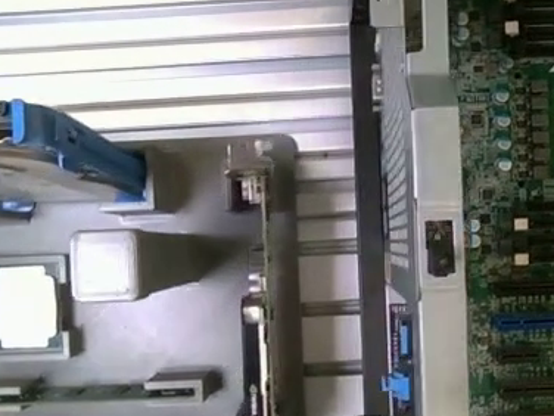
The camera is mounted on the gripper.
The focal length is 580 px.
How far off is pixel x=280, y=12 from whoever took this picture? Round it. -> 39 centimeters
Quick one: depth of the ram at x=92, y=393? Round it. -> 37 centimeters
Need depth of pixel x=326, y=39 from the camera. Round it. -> 39 centimeters
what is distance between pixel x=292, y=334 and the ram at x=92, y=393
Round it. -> 13 centimeters
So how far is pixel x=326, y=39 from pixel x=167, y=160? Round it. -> 13 centimeters
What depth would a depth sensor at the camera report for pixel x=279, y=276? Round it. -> 37 centimeters
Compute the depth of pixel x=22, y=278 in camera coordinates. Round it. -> 37 centimeters
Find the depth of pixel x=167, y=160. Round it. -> 37 centimeters
